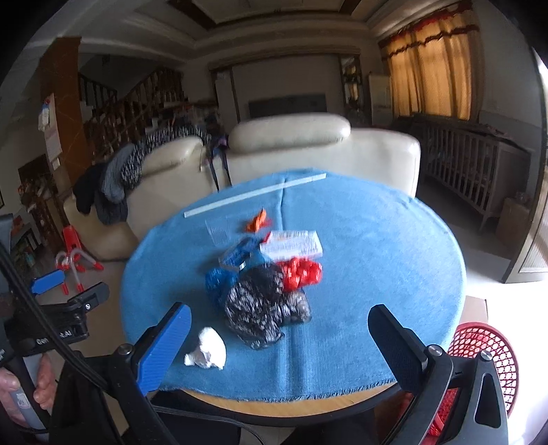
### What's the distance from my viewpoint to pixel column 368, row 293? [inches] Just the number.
12.0

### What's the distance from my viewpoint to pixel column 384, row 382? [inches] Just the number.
6.8

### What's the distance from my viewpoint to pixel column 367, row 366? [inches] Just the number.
7.8

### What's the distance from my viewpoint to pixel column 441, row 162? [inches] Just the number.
68.9

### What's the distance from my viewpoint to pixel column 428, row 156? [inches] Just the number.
78.5

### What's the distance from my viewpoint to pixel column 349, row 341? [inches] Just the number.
9.3

